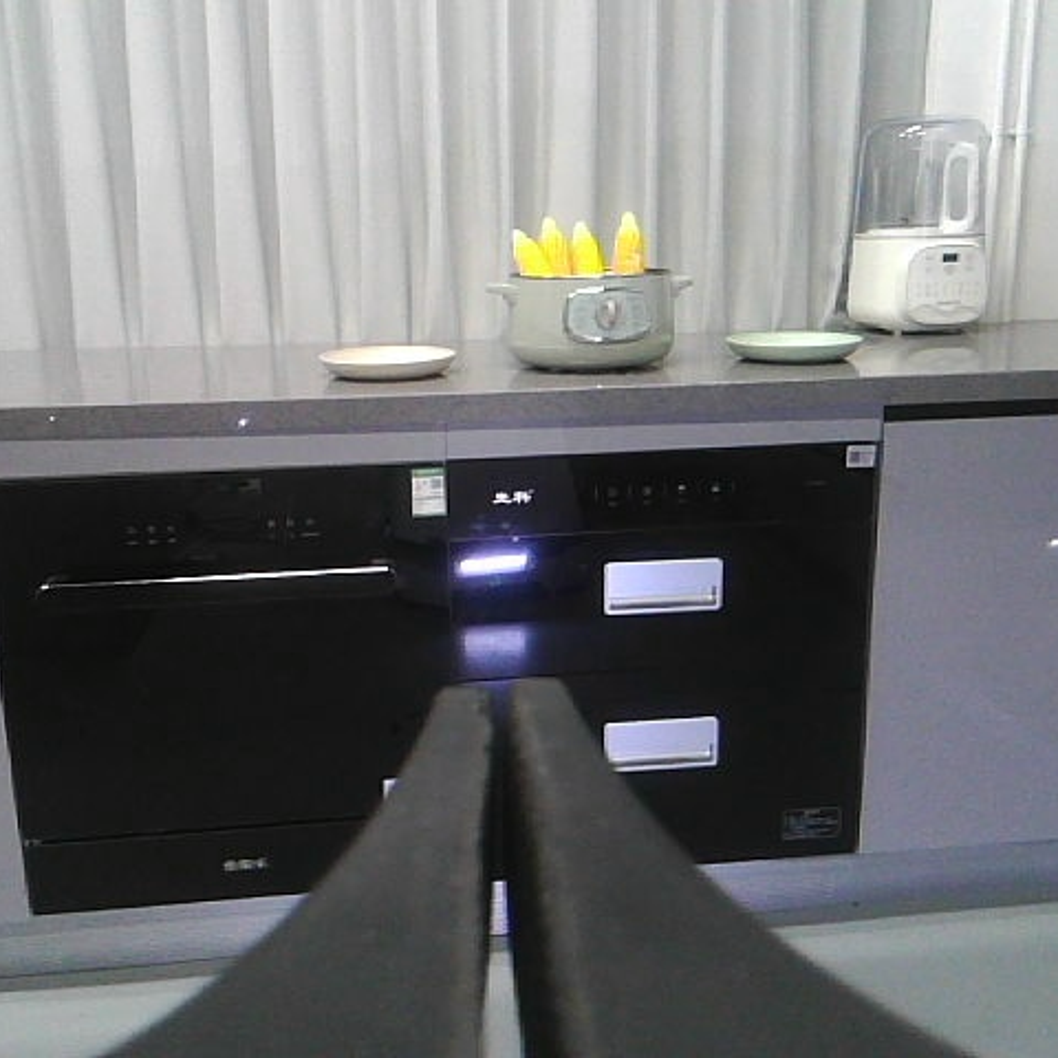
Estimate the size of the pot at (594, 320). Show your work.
Actual size ≈ 22.3 cm
Edges: (509, 325), (670, 317)
Size in pixels = √((670 - 509)² + (325 - 317)²) = 161 px
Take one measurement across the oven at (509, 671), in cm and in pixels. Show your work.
Actual size ≈ 114.1 cm
Edges: (3, 697), (864, 653)
Size in pixels = √((864 - 3)² + (697 - 653)²) = 862 px
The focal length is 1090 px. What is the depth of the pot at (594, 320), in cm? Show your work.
Depth = focal length × actual size / size in pixels = 1090 × 22.3 / 161 = 151.0 cm
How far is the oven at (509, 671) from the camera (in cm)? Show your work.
Depth = focal length × actual size / size in pixels = 1090 × 114.1 / 862 = 144.3 cm
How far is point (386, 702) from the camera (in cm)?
145.9
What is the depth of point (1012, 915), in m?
1.612
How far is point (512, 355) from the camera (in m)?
1.735
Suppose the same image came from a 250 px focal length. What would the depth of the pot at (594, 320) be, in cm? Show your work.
Depth = focal length × actual size / size in pixels = 250 × 22.3 / 161 = 34.6 cm
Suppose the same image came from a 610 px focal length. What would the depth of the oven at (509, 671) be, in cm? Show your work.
Depth = focal length × actual size / size in pixels = 610 × 114.1 / 862 = 80.7 cm
